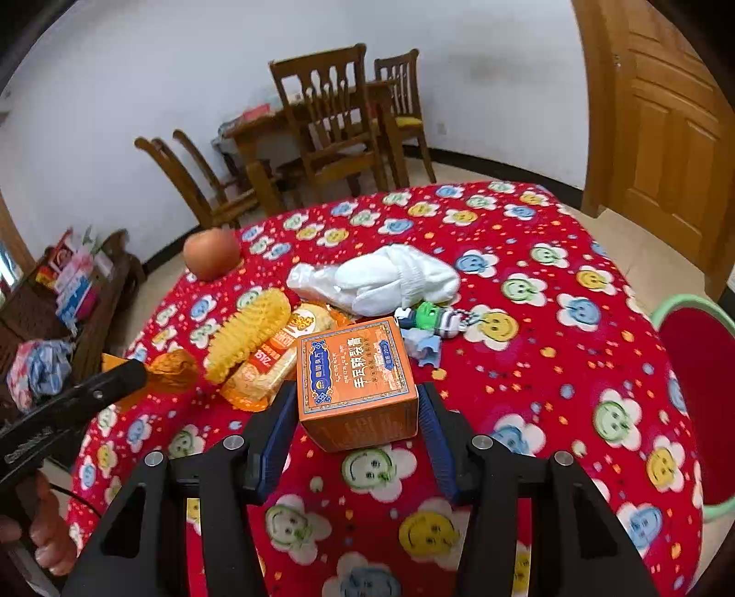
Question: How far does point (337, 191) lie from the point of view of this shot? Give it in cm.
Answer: Estimated at 179.5 centimetres.

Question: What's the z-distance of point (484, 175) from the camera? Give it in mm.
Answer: Looks like 1629 millimetres.

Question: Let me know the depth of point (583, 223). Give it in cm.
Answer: 108.0 centimetres from the camera.

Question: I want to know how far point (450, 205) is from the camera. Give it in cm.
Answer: The depth is 31.1 centimetres.

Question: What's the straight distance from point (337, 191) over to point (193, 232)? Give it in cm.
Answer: Looks like 134.8 centimetres.

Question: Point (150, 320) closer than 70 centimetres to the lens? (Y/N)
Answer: Y

